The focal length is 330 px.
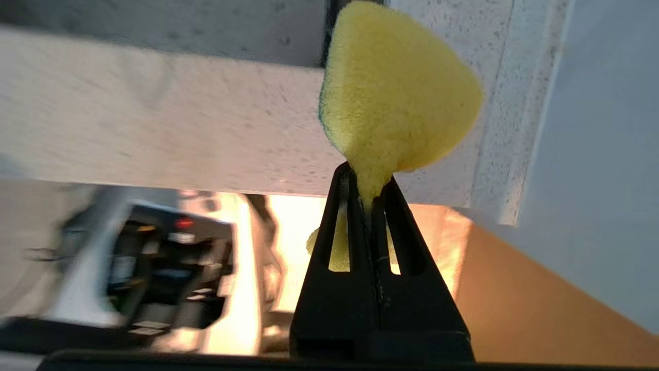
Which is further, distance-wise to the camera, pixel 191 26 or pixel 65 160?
pixel 191 26

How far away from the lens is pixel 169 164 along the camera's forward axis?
0.278 metres

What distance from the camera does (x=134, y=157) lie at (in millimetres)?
273

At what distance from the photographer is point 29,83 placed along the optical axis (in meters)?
0.254

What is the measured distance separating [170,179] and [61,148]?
0.278 ft

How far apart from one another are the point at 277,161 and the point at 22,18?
0.316m

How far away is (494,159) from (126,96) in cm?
31.1

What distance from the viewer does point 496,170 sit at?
0.290 metres

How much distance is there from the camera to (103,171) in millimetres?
271

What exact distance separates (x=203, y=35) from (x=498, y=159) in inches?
13.42

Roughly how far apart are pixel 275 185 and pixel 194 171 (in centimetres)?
6.9

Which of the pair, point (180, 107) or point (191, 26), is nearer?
point (180, 107)

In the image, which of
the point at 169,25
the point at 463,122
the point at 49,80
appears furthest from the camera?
the point at 169,25

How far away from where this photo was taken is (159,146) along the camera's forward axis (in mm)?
274

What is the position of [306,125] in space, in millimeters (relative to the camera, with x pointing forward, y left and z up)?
(289, 21, 53)

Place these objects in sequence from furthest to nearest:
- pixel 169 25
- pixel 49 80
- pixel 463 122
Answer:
pixel 169 25 → pixel 49 80 → pixel 463 122

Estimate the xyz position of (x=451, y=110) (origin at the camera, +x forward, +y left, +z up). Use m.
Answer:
(0.124, -0.046, 0.029)

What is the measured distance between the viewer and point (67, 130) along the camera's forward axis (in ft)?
0.861

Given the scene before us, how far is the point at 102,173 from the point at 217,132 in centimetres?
9.9

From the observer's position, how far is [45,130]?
26.0 cm

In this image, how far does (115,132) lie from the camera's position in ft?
0.878

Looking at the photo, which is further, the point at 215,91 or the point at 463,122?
the point at 215,91

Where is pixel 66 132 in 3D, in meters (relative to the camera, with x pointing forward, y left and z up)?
(0.263, 0.209, 0.043)
